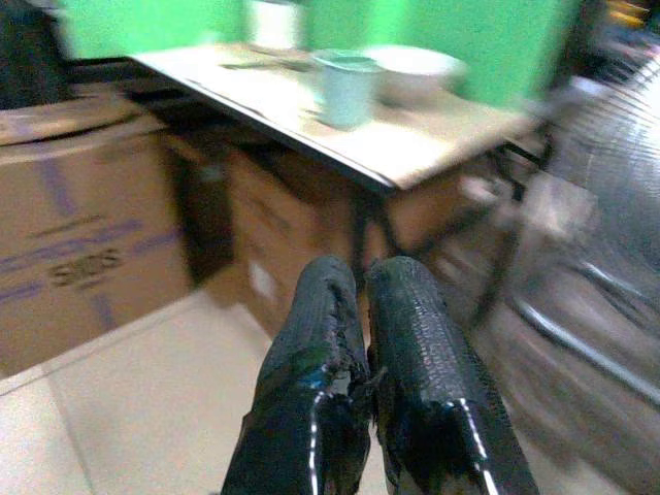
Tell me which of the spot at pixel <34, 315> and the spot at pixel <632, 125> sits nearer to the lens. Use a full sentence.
From the camera's viewpoint, the closer of the spot at pixel <34, 315> and the spot at pixel <632, 125> is the spot at pixel <632, 125>.
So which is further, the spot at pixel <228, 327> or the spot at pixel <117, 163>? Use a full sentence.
Between the spot at pixel <228, 327> and the spot at pixel <117, 163>, the object deeper in the scene is the spot at pixel <228, 327>.
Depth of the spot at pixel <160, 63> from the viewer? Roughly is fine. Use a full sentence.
From where the picture was taken, the spot at pixel <160, 63> is about 793 mm away.
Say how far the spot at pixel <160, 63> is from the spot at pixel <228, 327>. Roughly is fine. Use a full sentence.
distance from the spot at pixel <160, 63> to the spot at pixel <228, 327> is roughly 617 mm
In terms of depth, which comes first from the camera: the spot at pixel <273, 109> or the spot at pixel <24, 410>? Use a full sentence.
Between the spot at pixel <273, 109> and the spot at pixel <24, 410>, the one more in the foreground is the spot at pixel <273, 109>.
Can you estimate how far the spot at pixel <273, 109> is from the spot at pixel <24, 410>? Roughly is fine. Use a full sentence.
The straight-line distance between the spot at pixel <24, 410> and the spot at pixel <273, 109> is 823 mm.
